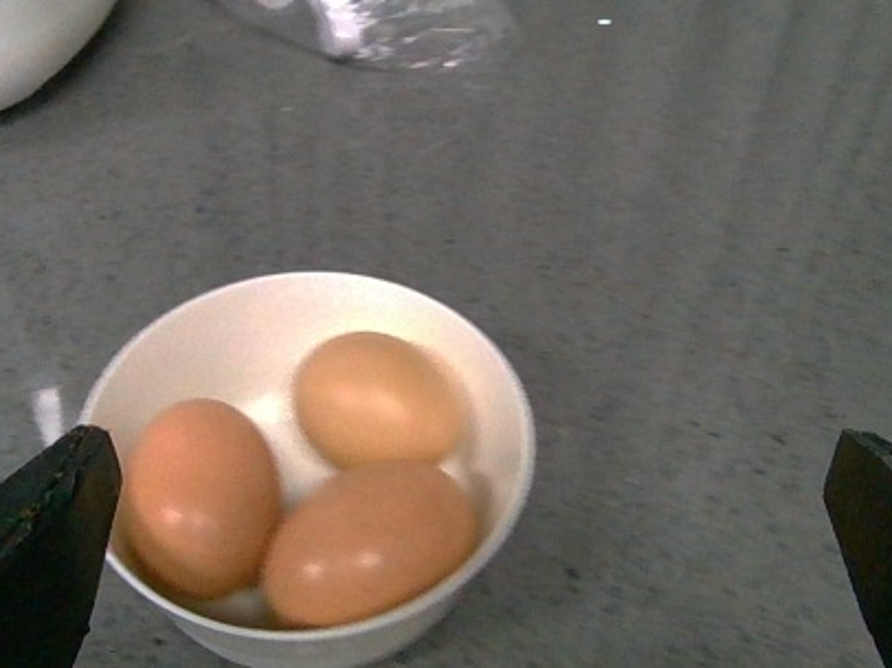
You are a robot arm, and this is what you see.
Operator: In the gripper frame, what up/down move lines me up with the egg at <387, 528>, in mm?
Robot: Down by 91 millimetres
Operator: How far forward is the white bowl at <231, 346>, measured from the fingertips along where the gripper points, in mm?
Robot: 144 millimetres
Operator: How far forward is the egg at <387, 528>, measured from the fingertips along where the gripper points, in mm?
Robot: 74 millimetres
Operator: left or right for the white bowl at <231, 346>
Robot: Left
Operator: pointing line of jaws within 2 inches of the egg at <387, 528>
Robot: No
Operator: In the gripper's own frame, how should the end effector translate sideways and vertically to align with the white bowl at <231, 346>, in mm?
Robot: Left by 56 millimetres; down by 88 millimetres
